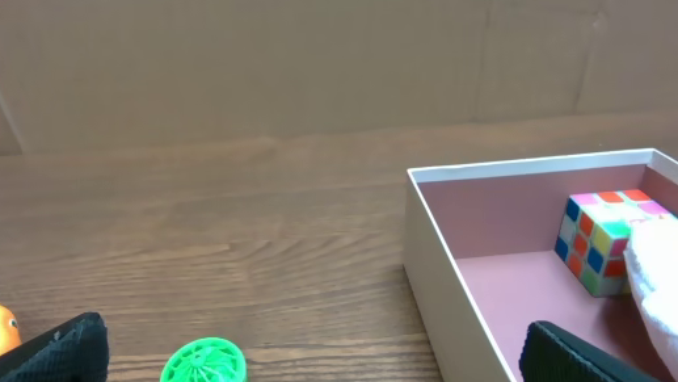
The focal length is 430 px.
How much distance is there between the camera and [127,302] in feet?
1.10

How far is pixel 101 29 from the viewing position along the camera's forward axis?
1.679 feet

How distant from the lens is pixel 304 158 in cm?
54.2

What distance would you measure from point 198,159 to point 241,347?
0.32m

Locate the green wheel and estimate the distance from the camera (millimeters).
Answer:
(205, 377), 250 millimeters

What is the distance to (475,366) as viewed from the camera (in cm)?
20.8

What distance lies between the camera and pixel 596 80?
60.2cm

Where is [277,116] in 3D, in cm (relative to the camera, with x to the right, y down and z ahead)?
(-8.7, -10.5, 59.1)

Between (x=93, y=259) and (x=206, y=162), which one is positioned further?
(x=206, y=162)

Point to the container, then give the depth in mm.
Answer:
(474, 314), 204 mm

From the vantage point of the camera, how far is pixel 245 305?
33.2 cm

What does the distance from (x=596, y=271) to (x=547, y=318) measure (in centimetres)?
5.1

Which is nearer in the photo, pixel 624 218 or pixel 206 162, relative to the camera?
pixel 624 218

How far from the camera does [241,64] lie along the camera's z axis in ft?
1.80

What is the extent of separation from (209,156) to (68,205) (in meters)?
0.17

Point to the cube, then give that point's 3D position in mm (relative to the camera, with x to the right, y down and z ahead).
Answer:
(601,235), at (185, 31, 311)

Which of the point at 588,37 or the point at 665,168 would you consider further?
the point at 588,37

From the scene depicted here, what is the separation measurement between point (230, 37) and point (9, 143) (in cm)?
36.2

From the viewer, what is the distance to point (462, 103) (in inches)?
23.72

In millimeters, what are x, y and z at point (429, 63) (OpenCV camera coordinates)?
(119, -169, 570)
